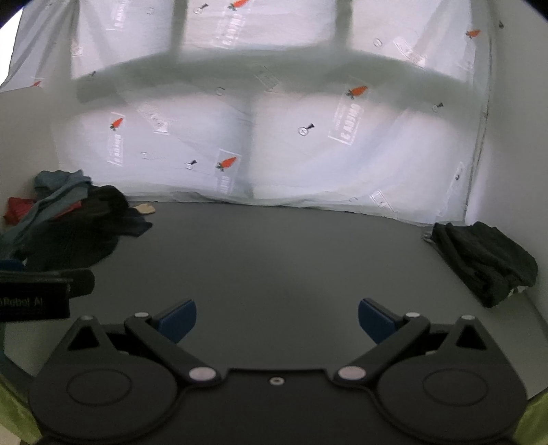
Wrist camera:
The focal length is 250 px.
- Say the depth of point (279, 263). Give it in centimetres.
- approximately 60.6 cm
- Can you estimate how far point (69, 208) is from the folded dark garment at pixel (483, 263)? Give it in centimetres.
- approximately 116.4 cm
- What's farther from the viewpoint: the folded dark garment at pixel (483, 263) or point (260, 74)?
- point (260, 74)
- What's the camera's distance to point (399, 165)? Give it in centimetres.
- approximately 76.3 cm
